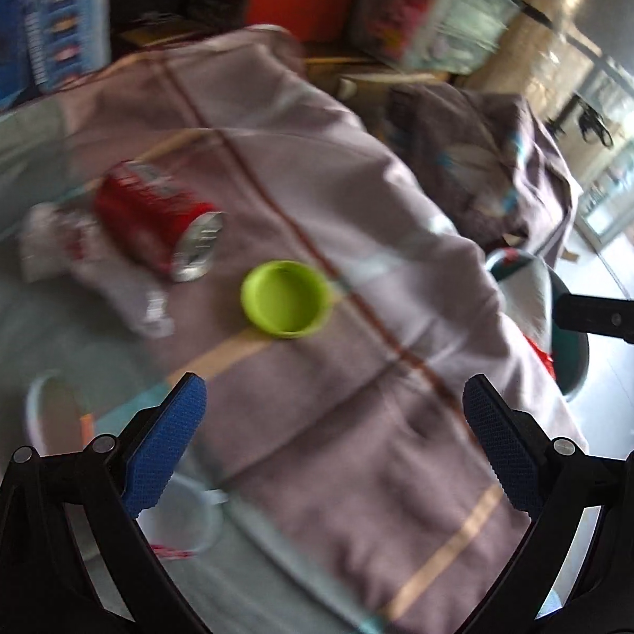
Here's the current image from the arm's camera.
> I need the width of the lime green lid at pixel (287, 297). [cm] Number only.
6.1
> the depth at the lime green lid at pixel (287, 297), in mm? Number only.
224
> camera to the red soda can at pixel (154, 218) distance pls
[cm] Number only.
17.6
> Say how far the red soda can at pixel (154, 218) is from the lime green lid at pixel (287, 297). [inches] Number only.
4.1
